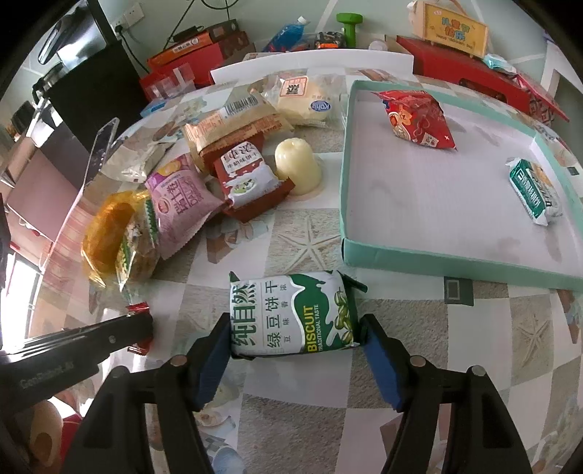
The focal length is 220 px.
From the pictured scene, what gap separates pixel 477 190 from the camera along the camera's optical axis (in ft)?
0.468

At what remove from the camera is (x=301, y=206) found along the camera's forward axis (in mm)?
167

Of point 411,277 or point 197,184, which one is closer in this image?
point 411,277

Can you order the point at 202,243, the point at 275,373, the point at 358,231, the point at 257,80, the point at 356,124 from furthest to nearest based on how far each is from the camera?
the point at 257,80, the point at 356,124, the point at 202,243, the point at 358,231, the point at 275,373

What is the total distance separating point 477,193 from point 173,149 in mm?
352

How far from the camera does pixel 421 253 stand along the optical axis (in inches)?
4.09

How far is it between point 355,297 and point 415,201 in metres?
0.089

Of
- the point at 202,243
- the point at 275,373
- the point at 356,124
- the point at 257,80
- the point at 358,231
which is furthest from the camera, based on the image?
the point at 257,80

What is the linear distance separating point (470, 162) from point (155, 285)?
1.024ft

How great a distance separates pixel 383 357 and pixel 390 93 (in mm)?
211

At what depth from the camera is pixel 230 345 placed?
10.2 cm

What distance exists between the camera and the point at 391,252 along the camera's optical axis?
0.110 metres

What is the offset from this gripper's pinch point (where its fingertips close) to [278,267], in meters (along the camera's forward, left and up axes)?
(0.020, 0.012, 0.029)

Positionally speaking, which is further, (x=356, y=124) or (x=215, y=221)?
(x=356, y=124)

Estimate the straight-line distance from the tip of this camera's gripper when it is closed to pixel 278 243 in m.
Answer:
0.056

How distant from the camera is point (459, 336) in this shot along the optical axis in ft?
0.348

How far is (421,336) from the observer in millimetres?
112

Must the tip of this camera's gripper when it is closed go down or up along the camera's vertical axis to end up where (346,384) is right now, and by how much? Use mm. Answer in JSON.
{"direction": "down", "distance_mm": 35}

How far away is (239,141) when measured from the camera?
184 mm

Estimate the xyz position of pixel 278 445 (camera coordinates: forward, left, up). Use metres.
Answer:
(0.098, 0.010, -0.111)

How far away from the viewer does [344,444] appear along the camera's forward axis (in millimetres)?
93

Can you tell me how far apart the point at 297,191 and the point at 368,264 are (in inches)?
3.09

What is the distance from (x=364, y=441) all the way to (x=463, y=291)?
4.43 inches

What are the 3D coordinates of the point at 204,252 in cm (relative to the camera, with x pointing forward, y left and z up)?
(16.5, 7.1, 0.3)

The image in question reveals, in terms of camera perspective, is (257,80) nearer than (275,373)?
No

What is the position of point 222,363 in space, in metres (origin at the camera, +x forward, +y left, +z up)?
(0.089, 0.033, -0.048)

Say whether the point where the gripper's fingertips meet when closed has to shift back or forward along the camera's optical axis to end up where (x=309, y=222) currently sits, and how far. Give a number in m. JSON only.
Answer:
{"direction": "forward", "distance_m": 0.031}
